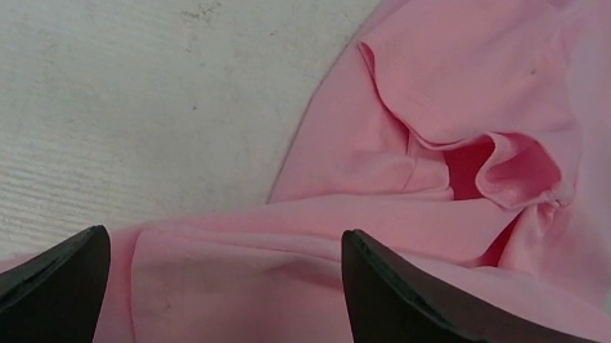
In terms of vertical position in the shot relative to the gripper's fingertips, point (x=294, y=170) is further up.
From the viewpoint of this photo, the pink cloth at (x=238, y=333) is 18 cm away.
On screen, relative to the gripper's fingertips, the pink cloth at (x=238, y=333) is lower.
